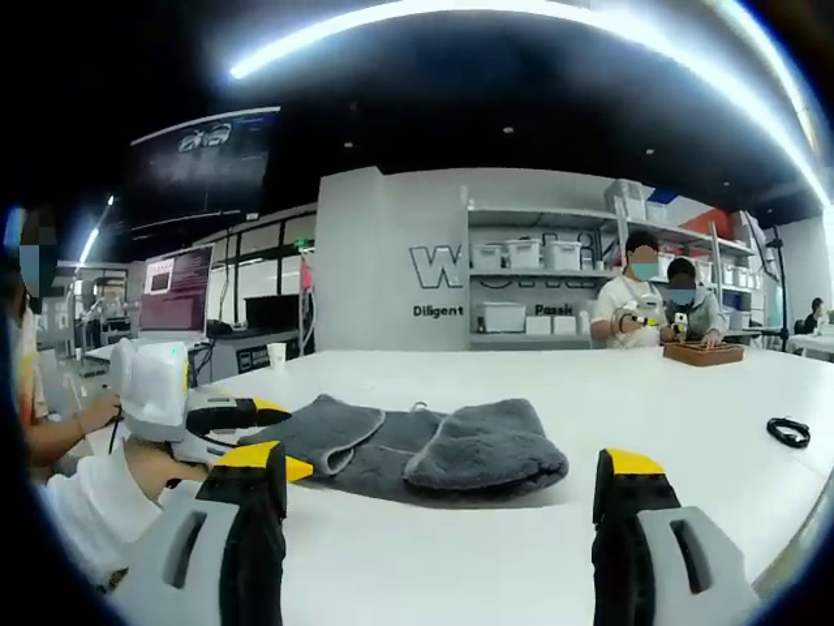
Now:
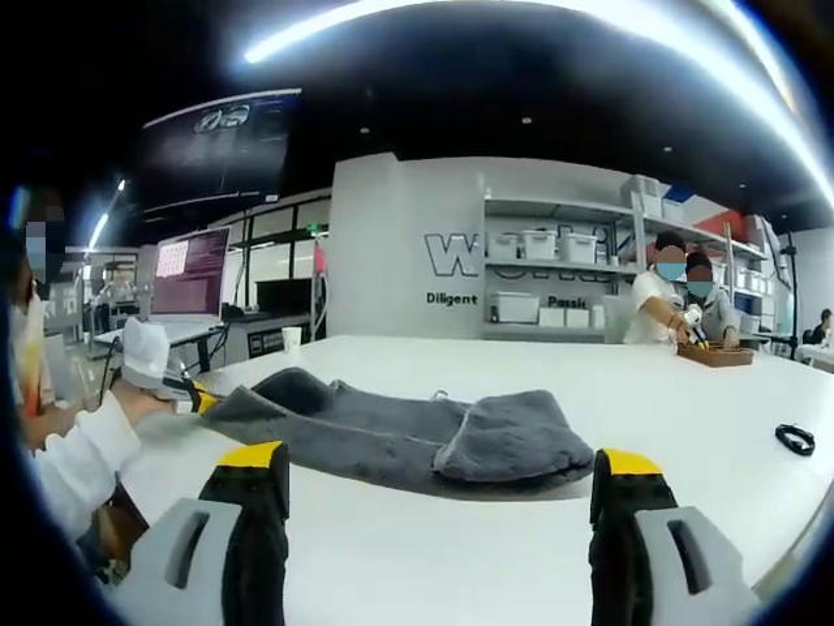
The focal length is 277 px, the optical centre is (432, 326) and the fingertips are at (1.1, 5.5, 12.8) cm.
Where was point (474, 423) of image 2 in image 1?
[448, 432]
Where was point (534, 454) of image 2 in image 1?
[503, 461]
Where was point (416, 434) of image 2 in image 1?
[391, 444]
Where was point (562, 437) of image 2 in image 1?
[533, 444]
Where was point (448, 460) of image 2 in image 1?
[416, 468]
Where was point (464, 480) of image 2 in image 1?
[432, 488]
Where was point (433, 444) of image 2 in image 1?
[405, 453]
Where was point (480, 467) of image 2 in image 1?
[447, 475]
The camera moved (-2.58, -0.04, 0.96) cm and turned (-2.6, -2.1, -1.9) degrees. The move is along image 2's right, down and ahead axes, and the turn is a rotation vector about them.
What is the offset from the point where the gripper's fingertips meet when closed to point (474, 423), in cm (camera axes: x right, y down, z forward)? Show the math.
In image 1: (448, 432)
Lens distortion: too large to triangulate
Depth by eye ≈ 36.3 cm
Right of the camera ≈ 5.9 cm
Down from the camera ≈ 13.4 cm
From the fingertips = (right, down, depth) - fingertips = (5.9, 13.4, 36.3) - (1.1, 5.5, 12.8) = (4.8, 7.9, 23.5) cm
Between the fingers? no
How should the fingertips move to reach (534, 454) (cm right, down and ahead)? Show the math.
In image 1: (503, 461)
Lens distortion: too large to triangulate
Depth by eye ≈ 24.5 cm
Right of the camera ≈ 10.4 cm
Down from the camera ≈ 13.0 cm
From the fingertips = (right, down, depth) - fingertips = (10.4, 13.0, 24.5) - (1.1, 5.5, 12.8) = (9.3, 7.5, 11.7) cm
Between the fingers? no
